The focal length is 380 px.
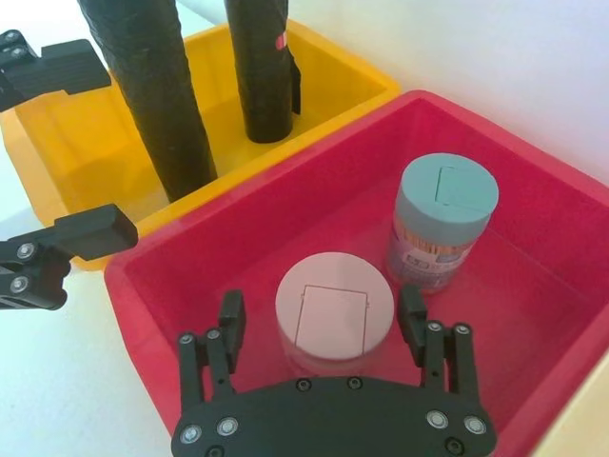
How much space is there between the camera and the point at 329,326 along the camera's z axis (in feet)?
0.480

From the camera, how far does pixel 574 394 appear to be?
0.446 feet

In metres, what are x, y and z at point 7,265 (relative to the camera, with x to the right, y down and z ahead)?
(-0.084, 0.010, 0.104)

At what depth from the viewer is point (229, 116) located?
1.156ft

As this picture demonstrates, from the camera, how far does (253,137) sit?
1.077ft

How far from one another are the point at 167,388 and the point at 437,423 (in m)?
0.103

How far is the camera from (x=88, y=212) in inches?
4.39

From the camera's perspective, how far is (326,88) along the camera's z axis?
1.051 feet

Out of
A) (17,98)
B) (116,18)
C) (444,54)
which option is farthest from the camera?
(444,54)

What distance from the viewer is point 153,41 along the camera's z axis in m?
0.182

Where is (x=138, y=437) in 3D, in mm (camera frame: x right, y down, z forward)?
(-91, 114, 201)

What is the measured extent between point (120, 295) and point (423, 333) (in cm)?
13.5

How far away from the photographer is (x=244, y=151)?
0.328 m

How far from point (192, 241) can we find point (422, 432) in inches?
5.78

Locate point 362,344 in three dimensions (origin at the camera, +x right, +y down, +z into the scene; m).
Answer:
(0.021, 0.044, 0.142)

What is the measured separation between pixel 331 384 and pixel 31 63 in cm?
15.9

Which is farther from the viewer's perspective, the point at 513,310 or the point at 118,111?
the point at 118,111

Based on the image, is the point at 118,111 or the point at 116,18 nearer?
the point at 116,18

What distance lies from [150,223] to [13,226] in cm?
16.5

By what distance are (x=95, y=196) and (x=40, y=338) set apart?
11.5 centimetres

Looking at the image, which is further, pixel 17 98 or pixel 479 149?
pixel 479 149

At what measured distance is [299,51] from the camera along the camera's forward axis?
32.4 cm

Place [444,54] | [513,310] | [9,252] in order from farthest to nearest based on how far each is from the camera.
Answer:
[444,54] > [513,310] > [9,252]
